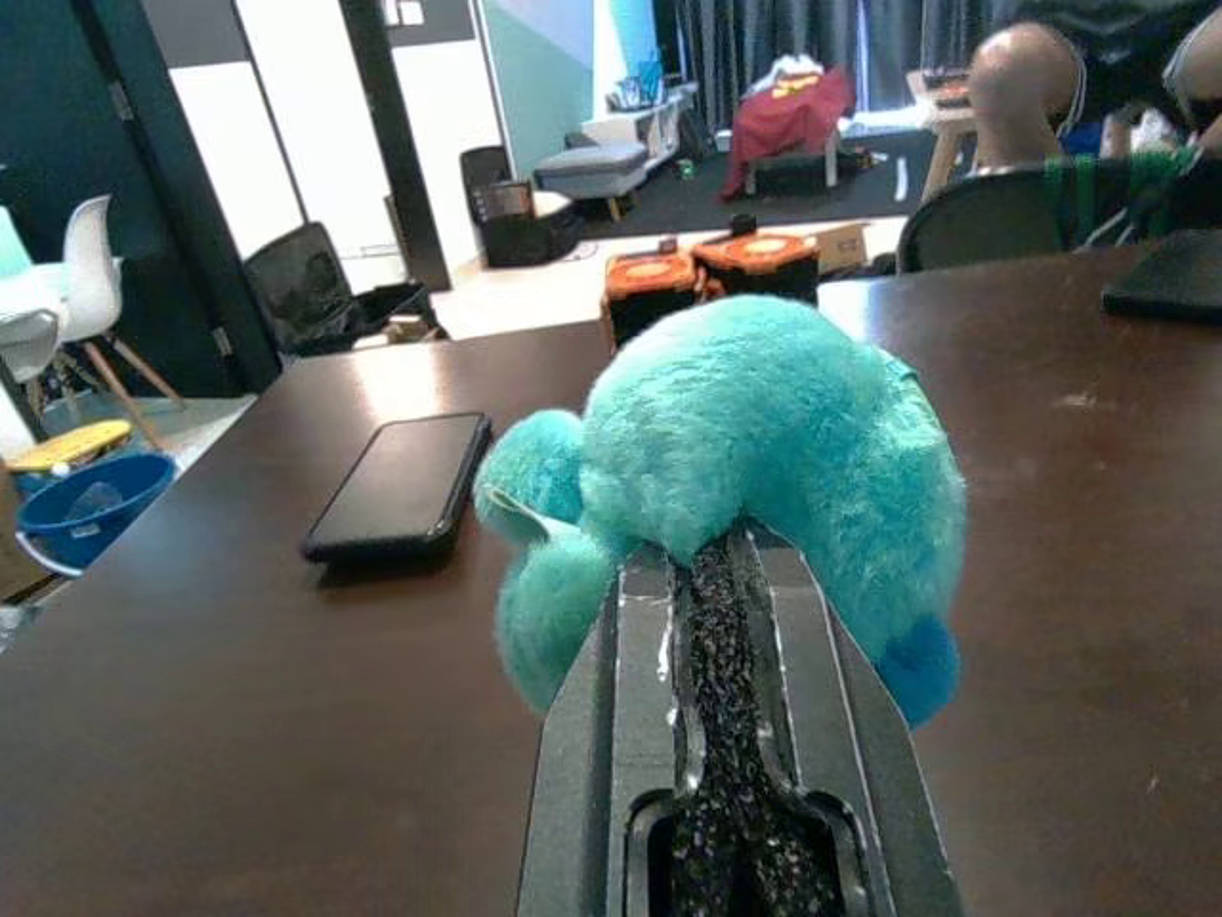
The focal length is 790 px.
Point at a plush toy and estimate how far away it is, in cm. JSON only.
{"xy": [736, 449], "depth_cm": 10.9}
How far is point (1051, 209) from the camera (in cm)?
87.3
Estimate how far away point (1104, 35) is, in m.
1.160
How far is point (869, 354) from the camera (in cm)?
12.8
